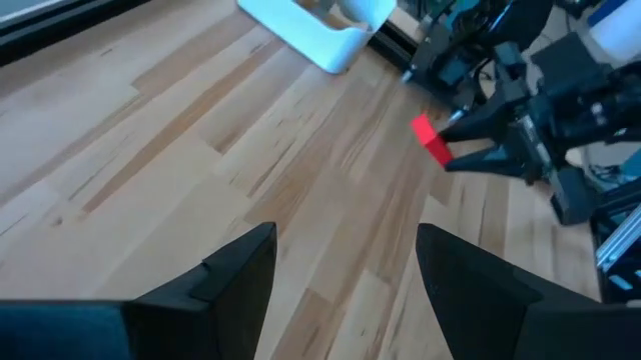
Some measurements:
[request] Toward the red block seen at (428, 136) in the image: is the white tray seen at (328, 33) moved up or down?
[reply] Down
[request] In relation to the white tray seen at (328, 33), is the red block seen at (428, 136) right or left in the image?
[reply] Right
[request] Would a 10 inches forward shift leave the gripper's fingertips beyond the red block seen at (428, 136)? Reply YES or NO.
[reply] YES
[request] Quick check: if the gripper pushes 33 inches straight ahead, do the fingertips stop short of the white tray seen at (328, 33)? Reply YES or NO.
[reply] NO
